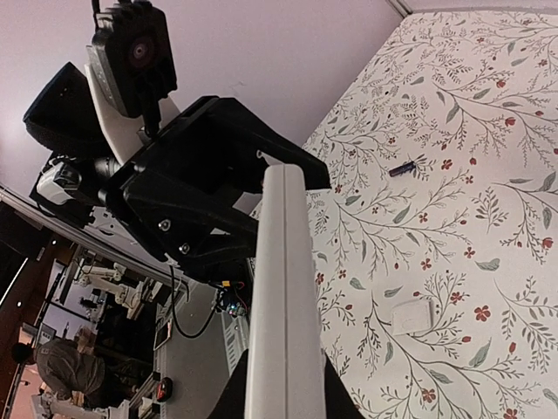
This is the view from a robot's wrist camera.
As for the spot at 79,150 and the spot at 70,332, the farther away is the spot at 70,332.
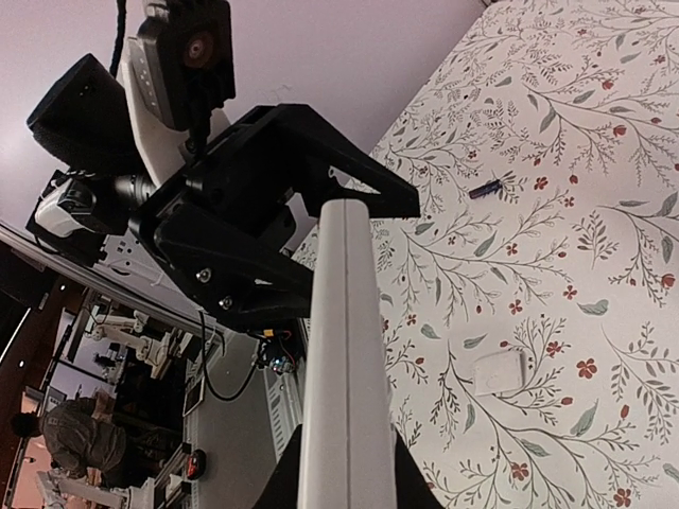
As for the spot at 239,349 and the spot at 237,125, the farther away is the spot at 239,349.
